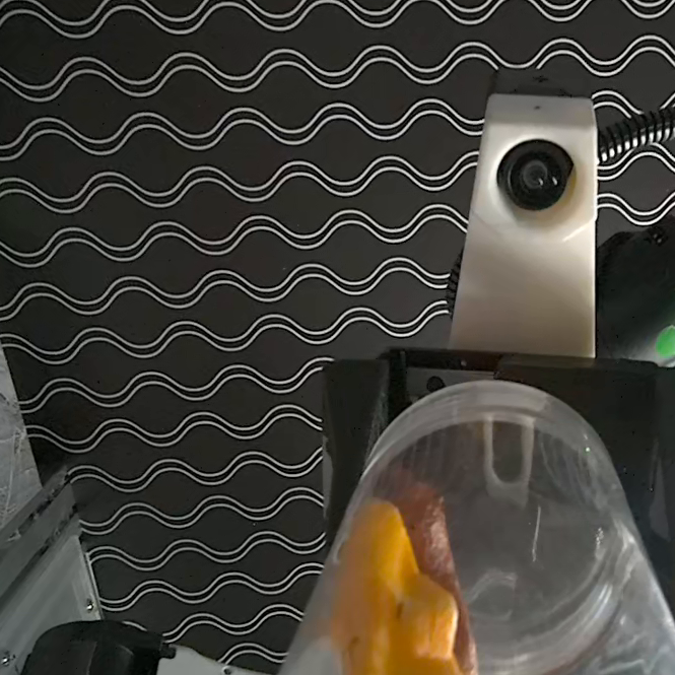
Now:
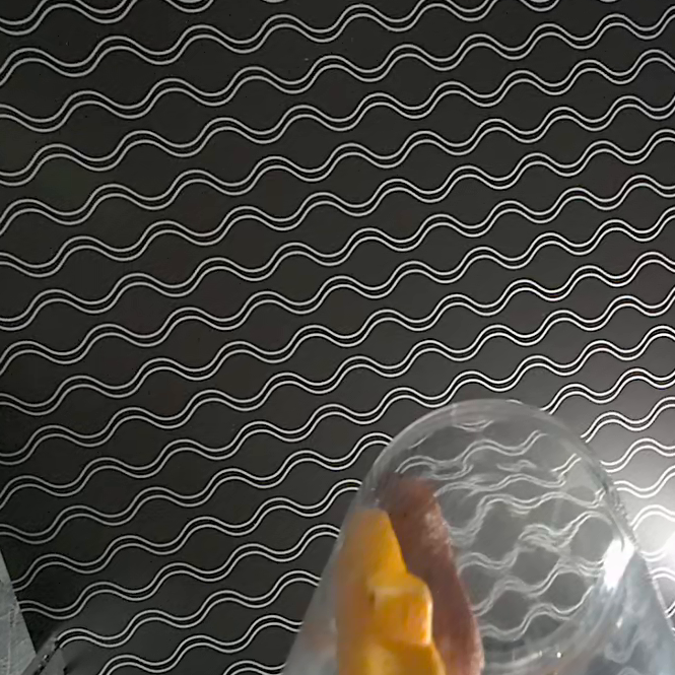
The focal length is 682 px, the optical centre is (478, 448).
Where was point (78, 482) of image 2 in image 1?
[103, 301]
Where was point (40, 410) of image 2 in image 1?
[64, 207]
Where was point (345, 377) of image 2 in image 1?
[422, 230]
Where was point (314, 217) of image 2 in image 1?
[412, 15]
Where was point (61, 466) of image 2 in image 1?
[85, 279]
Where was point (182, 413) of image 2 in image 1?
[228, 239]
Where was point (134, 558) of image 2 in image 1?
[159, 399]
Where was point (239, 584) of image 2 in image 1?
[272, 447]
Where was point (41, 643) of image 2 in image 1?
[48, 474]
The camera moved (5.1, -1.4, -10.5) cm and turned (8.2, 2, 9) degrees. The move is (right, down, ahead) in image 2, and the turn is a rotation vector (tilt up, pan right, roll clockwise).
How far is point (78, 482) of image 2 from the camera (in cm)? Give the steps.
In image 1: (103, 301)
Lens distortion: small, but non-square pixels can throw off triangulation
Depth ≈ 70.4 cm
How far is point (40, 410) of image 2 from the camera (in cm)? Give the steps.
In image 1: (64, 207)
Lens distortion: small, but non-square pixels can throw off triangulation
Depth ≈ 68.5 cm
